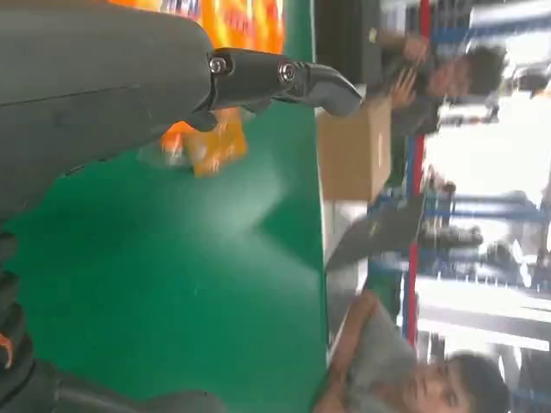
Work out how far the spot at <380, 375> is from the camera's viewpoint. about 37.4 inches
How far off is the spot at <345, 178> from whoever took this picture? about 33.2 inches
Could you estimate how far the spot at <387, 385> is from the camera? about 35.6 inches
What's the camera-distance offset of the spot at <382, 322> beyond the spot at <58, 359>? about 33.0 inches
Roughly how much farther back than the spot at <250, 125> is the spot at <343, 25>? about 8.6 inches
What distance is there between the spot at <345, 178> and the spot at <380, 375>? about 20.8 inches
